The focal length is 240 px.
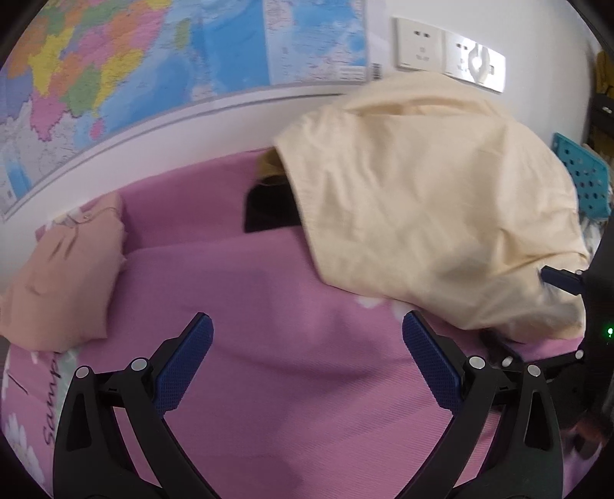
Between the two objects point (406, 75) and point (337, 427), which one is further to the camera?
point (406, 75)

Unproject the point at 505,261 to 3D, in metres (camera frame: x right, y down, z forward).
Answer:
(0.205, 0.015, 0.182)

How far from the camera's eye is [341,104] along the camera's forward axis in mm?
227

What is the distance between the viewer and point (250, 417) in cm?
14.1

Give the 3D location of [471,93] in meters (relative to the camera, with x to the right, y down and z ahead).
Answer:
(0.237, -0.224, 0.226)

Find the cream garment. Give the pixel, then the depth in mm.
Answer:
(422,215), 218 mm

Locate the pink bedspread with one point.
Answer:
(268, 384)

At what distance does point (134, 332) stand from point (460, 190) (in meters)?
0.39

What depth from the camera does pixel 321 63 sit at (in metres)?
0.26

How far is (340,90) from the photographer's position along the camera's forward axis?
288mm

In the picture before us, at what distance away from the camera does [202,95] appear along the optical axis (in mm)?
251

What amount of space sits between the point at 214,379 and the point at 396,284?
184 millimetres

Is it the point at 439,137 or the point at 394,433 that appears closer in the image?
the point at 394,433

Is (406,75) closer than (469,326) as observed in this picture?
No

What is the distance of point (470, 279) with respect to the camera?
0.19 meters

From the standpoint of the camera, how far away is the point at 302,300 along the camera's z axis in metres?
0.22

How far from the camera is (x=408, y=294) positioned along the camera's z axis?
8.00 inches

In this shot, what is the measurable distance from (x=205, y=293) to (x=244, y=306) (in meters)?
0.05

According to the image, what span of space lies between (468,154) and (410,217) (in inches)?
4.40
